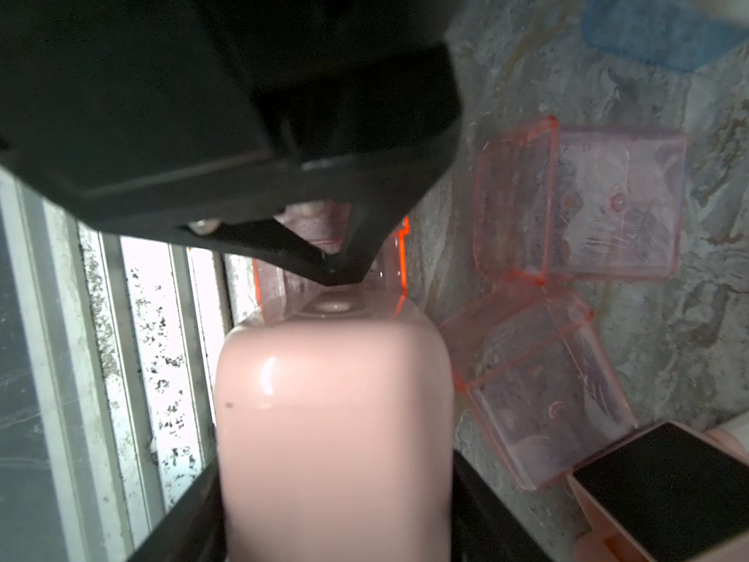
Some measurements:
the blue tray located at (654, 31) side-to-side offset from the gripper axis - 0.124 metres to the right.
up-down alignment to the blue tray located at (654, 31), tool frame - 0.109 metres up.
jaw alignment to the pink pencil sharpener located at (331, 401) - 0.002 metres to the left, 0.033 metres up.
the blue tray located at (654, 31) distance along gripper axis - 0.101 metres.
